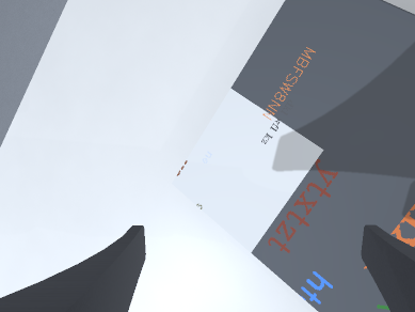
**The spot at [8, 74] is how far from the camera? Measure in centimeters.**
151.7cm.

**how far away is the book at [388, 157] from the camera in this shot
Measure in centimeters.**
12.5cm.

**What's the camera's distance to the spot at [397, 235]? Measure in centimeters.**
12.4cm.

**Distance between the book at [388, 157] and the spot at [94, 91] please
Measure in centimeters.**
19.3cm.

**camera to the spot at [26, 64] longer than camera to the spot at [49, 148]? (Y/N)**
Y.

